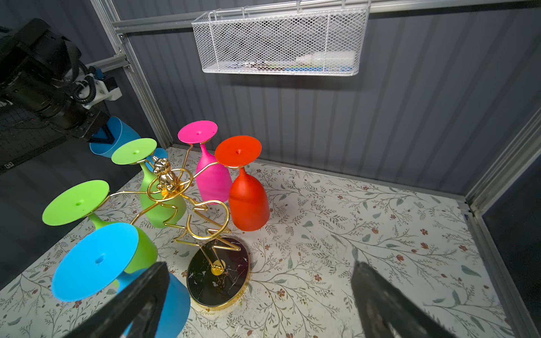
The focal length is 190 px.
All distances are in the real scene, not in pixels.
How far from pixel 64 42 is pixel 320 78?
0.546m

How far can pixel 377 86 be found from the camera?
493 mm

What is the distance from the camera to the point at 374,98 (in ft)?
1.685

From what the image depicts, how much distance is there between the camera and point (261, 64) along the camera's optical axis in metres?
0.474

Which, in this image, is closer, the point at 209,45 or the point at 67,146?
the point at 209,45

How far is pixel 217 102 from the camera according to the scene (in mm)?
726

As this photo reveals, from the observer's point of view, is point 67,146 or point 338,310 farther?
point 67,146

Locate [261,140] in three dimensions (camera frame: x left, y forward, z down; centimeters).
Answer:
(-0.3, 75.7, -9.0)

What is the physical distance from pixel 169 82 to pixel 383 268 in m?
0.897

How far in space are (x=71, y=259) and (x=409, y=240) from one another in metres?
0.641

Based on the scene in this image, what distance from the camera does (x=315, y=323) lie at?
379 millimetres

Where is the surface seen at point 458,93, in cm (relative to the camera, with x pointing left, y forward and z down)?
(-46.1, 44.1, -15.5)

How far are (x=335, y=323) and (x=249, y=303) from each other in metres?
0.180

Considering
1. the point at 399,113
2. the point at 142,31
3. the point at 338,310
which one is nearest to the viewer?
the point at 338,310

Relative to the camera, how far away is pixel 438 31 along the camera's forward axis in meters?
0.394

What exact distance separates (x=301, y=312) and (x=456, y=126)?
567 millimetres

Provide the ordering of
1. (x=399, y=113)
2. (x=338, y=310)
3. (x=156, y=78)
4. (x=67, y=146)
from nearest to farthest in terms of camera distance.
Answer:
(x=338, y=310) → (x=399, y=113) → (x=67, y=146) → (x=156, y=78)

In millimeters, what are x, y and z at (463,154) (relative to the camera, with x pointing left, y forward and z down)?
(-550, 512, -25)

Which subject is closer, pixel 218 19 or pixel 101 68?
pixel 218 19

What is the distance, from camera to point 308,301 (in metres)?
0.406

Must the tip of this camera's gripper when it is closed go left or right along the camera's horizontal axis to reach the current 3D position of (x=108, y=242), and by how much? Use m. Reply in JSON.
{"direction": "left", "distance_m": 0.165}

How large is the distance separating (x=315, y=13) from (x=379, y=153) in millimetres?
435

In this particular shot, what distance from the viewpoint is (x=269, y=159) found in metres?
0.804

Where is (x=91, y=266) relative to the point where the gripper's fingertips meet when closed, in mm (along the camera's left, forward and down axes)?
(167, 94, 44)

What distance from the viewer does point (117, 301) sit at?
6.5 cm

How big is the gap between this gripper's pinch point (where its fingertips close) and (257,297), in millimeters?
400

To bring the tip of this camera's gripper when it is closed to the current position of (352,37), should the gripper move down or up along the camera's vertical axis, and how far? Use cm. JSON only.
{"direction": "up", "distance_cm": 27.5}
